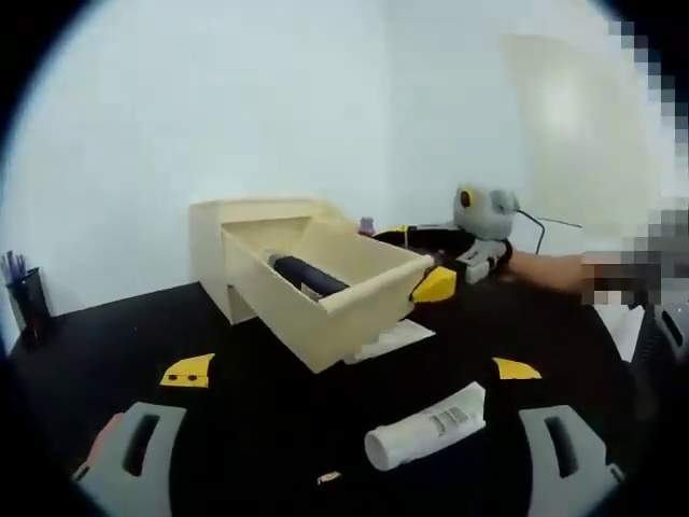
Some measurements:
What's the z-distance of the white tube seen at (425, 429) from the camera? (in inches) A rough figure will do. 4 in.
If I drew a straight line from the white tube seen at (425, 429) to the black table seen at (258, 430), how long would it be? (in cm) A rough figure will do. 11 cm.
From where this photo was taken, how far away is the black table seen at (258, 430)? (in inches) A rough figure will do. 4 in.
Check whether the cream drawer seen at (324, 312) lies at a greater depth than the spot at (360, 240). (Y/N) N.
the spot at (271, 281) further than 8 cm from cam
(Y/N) Y.
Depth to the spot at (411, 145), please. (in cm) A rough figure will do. 76 cm.
